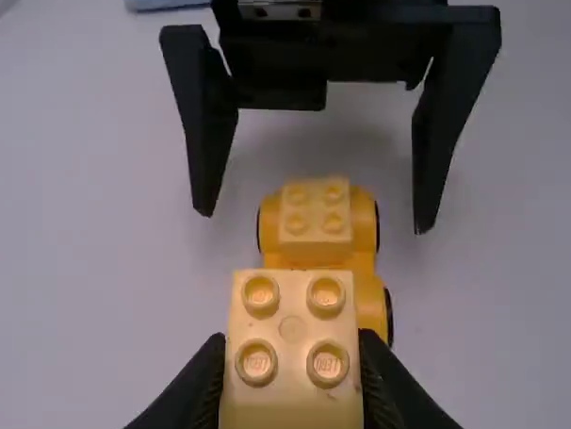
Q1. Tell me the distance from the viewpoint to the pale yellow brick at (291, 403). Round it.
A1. About 3 inches.

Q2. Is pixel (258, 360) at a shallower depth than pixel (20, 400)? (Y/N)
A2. Y.

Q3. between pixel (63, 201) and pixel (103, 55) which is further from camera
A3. Pixel (103, 55) sits farther back.

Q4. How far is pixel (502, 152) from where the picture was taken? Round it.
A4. It's about 9 inches away.

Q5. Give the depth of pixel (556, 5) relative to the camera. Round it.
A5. Looks like 13 inches.

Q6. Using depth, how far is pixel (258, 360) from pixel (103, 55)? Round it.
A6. I get 15 inches.

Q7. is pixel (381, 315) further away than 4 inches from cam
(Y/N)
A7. Y.

